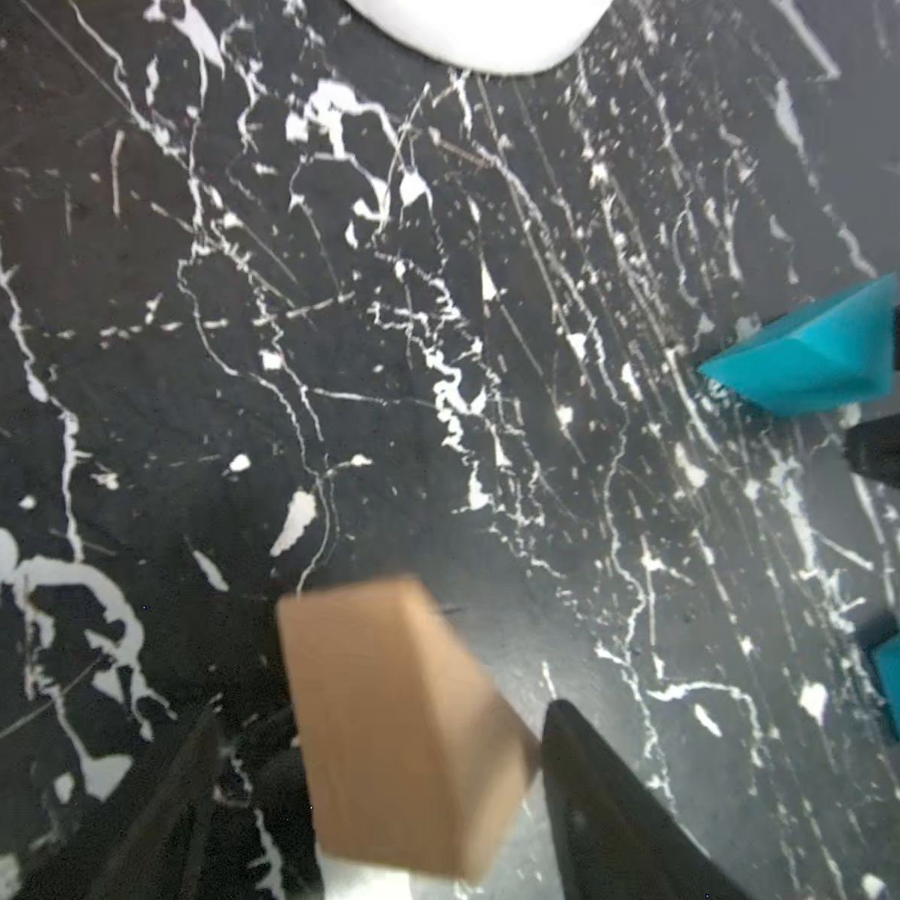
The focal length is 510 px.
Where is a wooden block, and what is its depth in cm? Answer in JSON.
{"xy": [420, 750], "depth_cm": 8.1}
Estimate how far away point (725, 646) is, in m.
0.148
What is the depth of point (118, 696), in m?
0.101
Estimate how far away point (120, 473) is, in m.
0.107
